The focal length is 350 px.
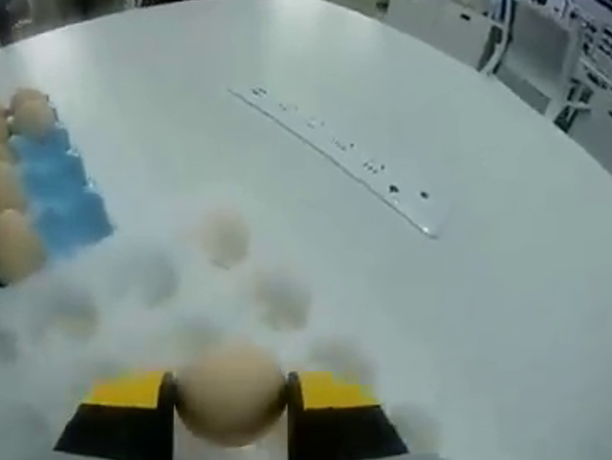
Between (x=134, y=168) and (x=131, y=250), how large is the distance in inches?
4.64

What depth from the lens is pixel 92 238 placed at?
0.616 ft

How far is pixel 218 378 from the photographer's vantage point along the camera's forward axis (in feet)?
0.338

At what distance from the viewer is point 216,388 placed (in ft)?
0.330

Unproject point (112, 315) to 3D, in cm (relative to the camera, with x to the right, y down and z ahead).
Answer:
(-10.0, 4.7, 16.2)

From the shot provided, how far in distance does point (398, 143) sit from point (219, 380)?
35.1 cm

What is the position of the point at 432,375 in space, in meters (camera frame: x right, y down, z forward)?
(0.077, 0.084, 0.185)

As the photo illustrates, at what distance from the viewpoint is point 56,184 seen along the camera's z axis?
0.211m

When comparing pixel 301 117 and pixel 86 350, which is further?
pixel 301 117

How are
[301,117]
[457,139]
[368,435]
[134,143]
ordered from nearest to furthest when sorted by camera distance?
1. [368,435]
2. [134,143]
3. [301,117]
4. [457,139]

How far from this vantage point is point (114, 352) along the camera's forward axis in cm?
15.1

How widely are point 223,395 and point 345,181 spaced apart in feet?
0.820

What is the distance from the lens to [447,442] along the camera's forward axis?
6.26 inches

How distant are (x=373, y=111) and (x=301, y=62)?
153 millimetres

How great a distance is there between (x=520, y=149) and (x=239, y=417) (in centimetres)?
55.8

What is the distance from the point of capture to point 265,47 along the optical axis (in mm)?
519

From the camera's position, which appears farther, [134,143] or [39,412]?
[134,143]

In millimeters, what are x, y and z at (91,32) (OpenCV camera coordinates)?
(-385, -374, 492)

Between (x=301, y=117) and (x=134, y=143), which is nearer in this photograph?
(x=134, y=143)

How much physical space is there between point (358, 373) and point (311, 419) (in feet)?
0.337

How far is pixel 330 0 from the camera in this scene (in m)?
2.767

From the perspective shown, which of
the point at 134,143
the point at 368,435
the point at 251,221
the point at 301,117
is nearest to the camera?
the point at 368,435

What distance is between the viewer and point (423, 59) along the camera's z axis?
65.6cm
